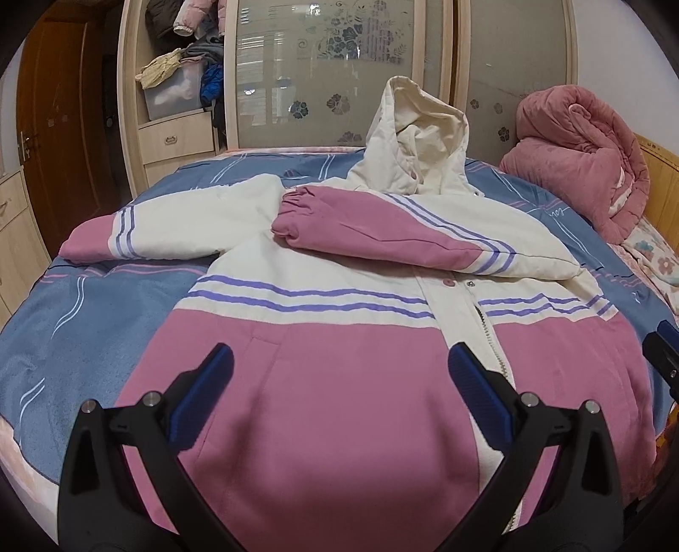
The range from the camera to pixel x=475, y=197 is 39.4 centimeters.
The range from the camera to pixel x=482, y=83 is 84.6 centimeters.
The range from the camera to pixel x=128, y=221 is 33.0 centimeters.
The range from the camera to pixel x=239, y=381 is 15.1 centimeters.
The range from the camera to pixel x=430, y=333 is 20.1 centimeters.
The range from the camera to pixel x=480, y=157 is 108.0 centimeters.
